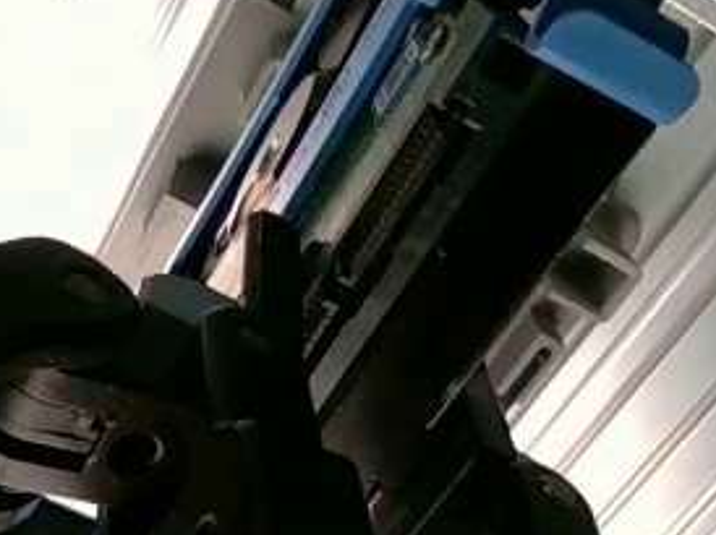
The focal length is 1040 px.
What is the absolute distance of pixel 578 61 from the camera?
118 mm

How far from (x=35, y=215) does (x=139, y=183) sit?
52mm

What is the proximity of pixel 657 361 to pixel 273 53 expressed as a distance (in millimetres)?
239

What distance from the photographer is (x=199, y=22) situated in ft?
1.434

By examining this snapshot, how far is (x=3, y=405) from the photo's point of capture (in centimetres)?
10.2

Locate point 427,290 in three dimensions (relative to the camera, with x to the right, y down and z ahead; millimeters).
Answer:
(8, 3, 129)

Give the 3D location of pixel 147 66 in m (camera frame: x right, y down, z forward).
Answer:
(-0.089, -0.084, 0.443)

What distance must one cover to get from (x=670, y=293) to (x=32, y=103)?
11.96 inches

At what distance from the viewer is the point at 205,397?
11.2cm

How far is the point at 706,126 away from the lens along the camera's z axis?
47.0 cm

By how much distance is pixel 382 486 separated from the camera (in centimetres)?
13.7

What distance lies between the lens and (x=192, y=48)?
0.441 metres

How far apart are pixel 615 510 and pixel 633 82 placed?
0.468 metres

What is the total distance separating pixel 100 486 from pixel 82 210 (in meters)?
0.377

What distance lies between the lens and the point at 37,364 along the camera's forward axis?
102 millimetres

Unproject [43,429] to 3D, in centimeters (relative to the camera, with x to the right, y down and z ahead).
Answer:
(-3.4, 1.7, 10.8)

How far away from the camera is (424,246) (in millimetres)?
128
